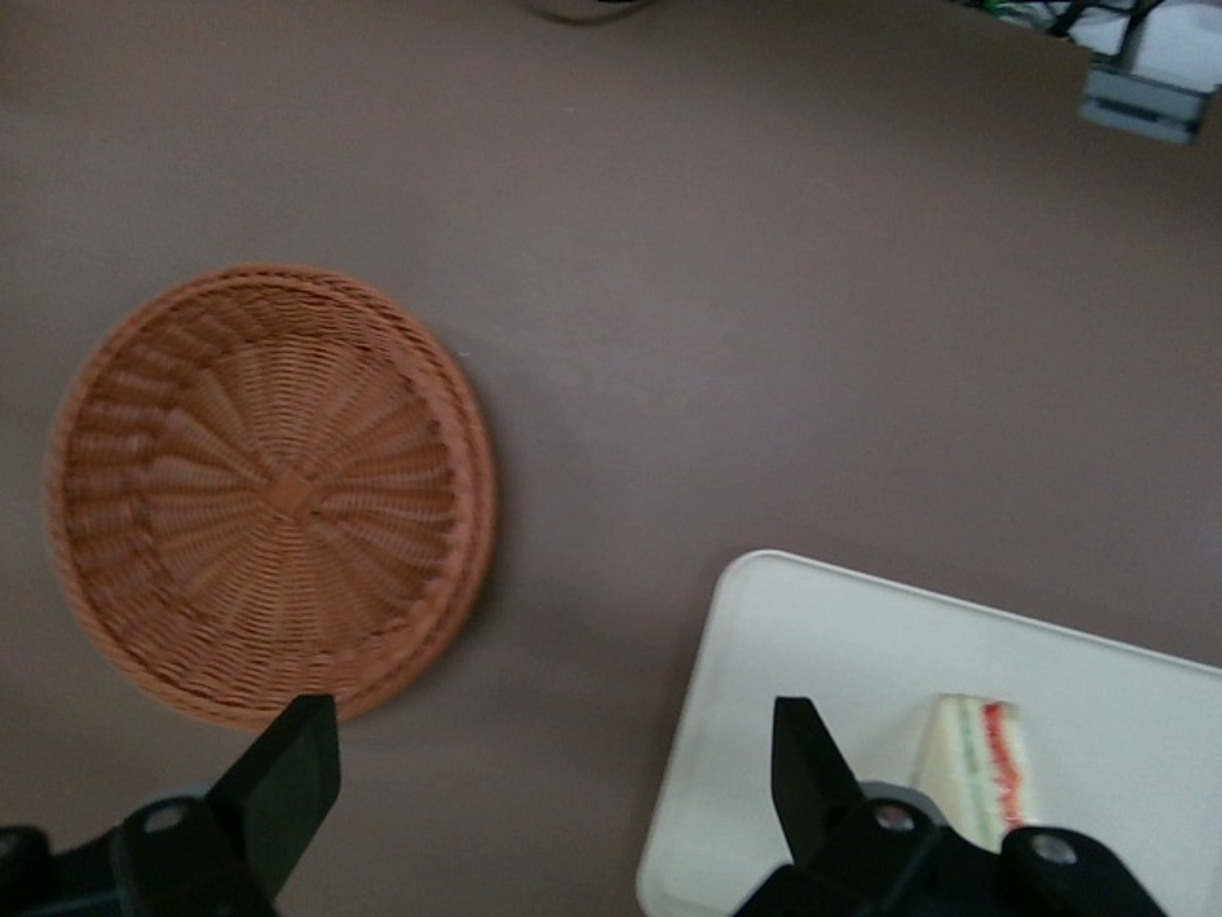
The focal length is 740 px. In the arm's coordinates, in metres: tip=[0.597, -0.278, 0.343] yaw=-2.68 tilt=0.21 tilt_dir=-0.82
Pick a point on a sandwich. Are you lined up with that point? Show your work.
Sandwich: pixel (978, 767)
Going straight down, the gripper lands at: (626, 561)
Gap right in the image ≈ 0.222 m
Gap up in the image ≈ -0.127 m
Image right, in the arm's axes = (cos(yaw), sin(yaw)) = (cos(-2.68), sin(-2.68)) = (-0.895, -0.445)
Image up, in the arm's axes = (-sin(yaw), cos(yaw)) = (0.445, -0.895)
Move = gap right * image right + gap up * image up = 0.222 * (-0.895, -0.445) + (-0.127) * (0.445, -0.895) = (-0.255, 0.015) m
Target = tip + move = (0.597, -0.278) + (-0.255, 0.015) = (0.342, -0.263) m
Length of the move = sqrt((-0.255)^2 + 0.015^2) = 0.255 m
Lined up (within 0.02 m)? 0.255 >= 0.02, so no
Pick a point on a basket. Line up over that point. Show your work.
Basket: pixel (268, 490)
Going straight down, the gripper lands at: (626, 561)
Gap right in the image ≈ -0.245 m
Gap up in the image ≈ 0.050 m
Image right, in the arm's axes = (cos(yaw), sin(yaw)) = (cos(-2.68), sin(-2.68)) = (-0.895, -0.445)
Image up, in the arm's axes = (-sin(yaw), cos(yaw)) = (0.445, -0.895)
Move = gap right * image right + gap up * image up = -0.245 * (-0.895, -0.445) + 0.050 * (0.445, -0.895) = (0.242, 0.064) m
Target = tip + move = (0.597, -0.278) + (0.242, 0.064) = (0.839, -0.214) m
Length of the move = sqrt(0.242^2 + 0.064^2) = 0.250 m
Lined up before moving (within 0.02 m)? 0.250 >= 0.02, so no
